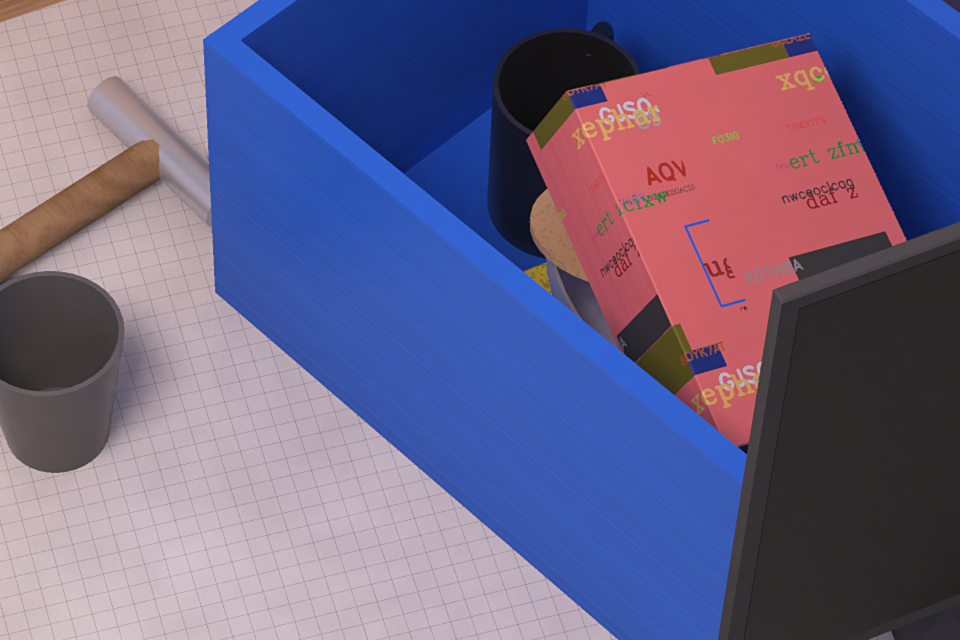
**How far does the cup at pixel (54, 354) lie from the point of view of this shot? Tell me briefly.**
Estimated at 6.6 ft.

**the depth at the hammer at pixel (112, 178)? Tell me briefly.**
Depth: 6.9 ft.

**Quick one: depth of the box at pixel (710, 209)? Tell me briefly.**
Depth: 6.2 ft.

**Pixel (446, 202) or pixel (693, 433), which one's closer? Tell me briefly.**
Pixel (693, 433), I think.

**Give the depth of pixel (318, 60) relative to the camera. Tell me briefly.**
Estimated at 6.5 ft.

**Work out how far pixel (795, 276) is from the camera's viewpoint. Answer in a sentence.**
Pixel (795, 276) sits about 6.2 ft away.

